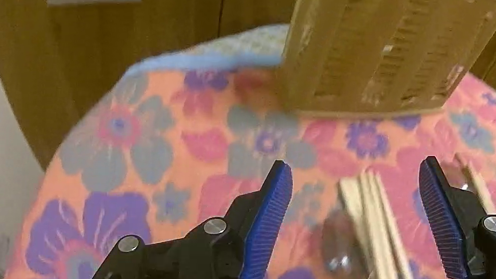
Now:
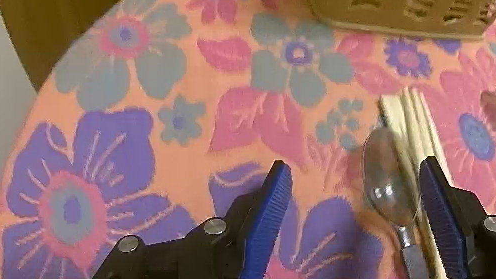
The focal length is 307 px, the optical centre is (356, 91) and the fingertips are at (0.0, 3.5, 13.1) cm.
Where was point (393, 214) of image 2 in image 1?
out of view
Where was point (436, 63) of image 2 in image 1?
[394, 142]
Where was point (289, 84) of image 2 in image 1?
[260, 171]
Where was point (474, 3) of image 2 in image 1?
[429, 82]
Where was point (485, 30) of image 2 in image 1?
[446, 101]
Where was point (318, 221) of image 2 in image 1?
out of view
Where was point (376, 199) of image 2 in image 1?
[334, 268]
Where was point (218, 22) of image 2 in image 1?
[198, 114]
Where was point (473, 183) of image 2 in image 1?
[425, 250]
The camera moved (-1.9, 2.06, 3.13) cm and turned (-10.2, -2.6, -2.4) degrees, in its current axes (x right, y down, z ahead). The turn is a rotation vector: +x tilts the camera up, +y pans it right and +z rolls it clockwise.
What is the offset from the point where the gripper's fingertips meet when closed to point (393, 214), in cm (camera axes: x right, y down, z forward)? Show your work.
Same point in image 1: out of view, so can't triangulate
Depth ≈ 14.4 cm
Right of the camera ≈ 1.9 cm
Down from the camera ≈ 6.2 cm
From the fingertips = (right, down, depth) − fingertips = (1.9, 6.2, 14.4) − (0.0, 3.5, 13.1) = (1.9, 2.7, 1.3) cm
Between the fingers? no
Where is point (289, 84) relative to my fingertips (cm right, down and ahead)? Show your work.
Same point in image 1: (260, 171)
Lens distortion: too large to triangulate
Depth ≈ 17.6 cm
Right of the camera = (x − centre x) × depth ÷ focal length = (289 − 356) × 17.6 ÷ 307 = -3.8 cm
Down from the camera = (y − centre y) × depth ÷ focal length = (84 − 91) × 17.6 ÷ 307 = -0.4 cm
From the fingertips = (right, down, depth) − fingertips = (-3.8, -0.4, 17.6) − (0.0, 3.5, 13.1) = (-3.8, -3.9, 4.5) cm
Between the fingers? no
